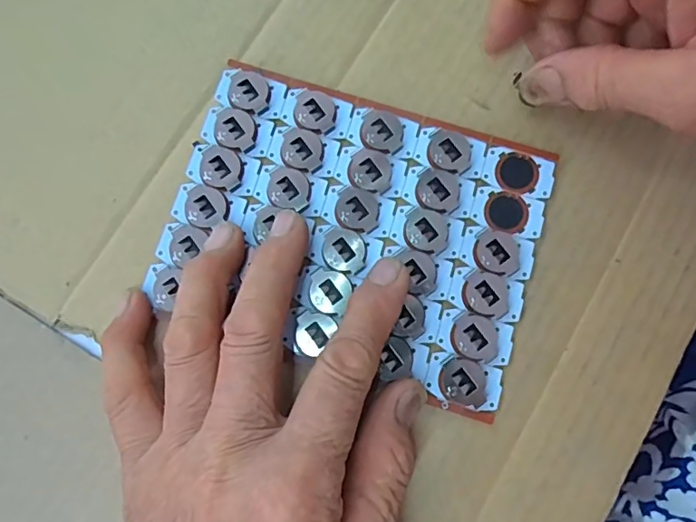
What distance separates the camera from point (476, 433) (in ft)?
0.662

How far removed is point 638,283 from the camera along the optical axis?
0.213 metres

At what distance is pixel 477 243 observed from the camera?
0.692ft

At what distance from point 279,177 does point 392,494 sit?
0.426 ft

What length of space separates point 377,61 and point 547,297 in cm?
12.7

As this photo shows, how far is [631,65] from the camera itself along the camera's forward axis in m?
0.175

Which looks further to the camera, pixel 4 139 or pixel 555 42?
pixel 4 139

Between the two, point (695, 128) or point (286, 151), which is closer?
point (695, 128)

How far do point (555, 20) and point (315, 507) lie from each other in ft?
0.637

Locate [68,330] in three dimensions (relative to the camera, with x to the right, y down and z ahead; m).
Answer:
(-0.115, 0.028, 0.211)

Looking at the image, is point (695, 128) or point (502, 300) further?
point (502, 300)

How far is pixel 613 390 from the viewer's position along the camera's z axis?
205 mm

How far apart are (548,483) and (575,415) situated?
2.8 centimetres

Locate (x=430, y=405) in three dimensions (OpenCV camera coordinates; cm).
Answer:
(3.3, 5.7, 20.3)

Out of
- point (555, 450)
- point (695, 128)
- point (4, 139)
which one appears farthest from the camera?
point (4, 139)

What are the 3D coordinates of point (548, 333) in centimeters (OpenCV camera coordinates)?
(8.2, 2.9, 21.0)

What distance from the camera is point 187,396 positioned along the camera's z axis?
172 millimetres

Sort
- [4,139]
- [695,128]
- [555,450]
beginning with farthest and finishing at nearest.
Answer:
[4,139]
[555,450]
[695,128]

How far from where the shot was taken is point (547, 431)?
203 mm

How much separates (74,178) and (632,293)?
241 millimetres

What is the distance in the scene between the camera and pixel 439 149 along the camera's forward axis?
0.217 metres

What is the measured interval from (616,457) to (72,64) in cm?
28.9

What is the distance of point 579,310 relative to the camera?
8.31 inches
